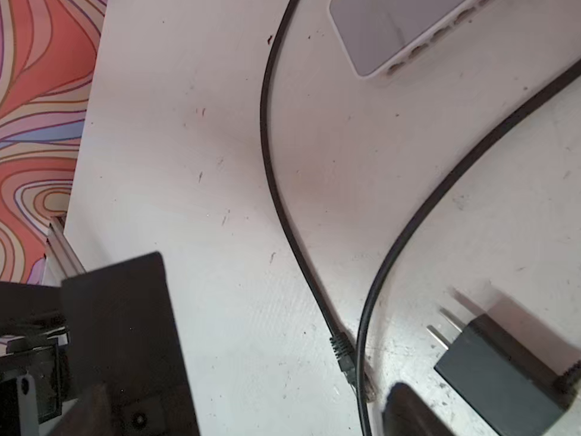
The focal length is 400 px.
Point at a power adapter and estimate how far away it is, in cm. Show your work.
Position in the image: (487, 366)
Edges: (464, 399), (520, 343)
Size in the image = √((520 − 464)² + (399 − 343)²) = 79 px
True size ≈ 3.8 cm
Depth = focal length × true size / size in the image = 400 × 3.8 / 79 = 19.2 cm
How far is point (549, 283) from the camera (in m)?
0.201
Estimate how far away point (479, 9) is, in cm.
22.7
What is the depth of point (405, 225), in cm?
25.7
